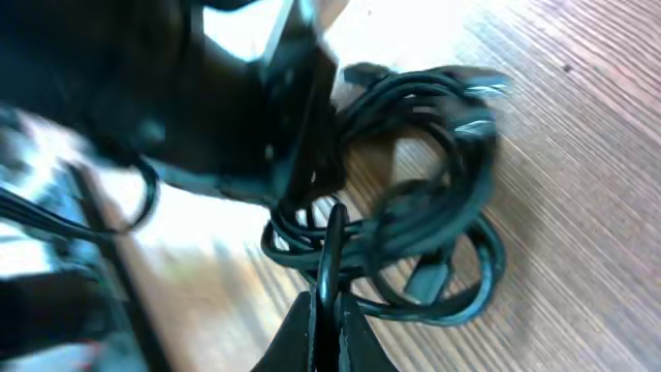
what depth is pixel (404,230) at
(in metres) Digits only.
0.16
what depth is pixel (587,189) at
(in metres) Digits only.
0.17
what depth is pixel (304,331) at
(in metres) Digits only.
0.07
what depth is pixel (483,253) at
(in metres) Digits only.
0.18
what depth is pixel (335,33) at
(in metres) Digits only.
0.24
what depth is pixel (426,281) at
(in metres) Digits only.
0.18
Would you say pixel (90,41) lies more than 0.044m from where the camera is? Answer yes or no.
Yes
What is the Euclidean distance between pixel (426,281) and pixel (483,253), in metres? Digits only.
0.04
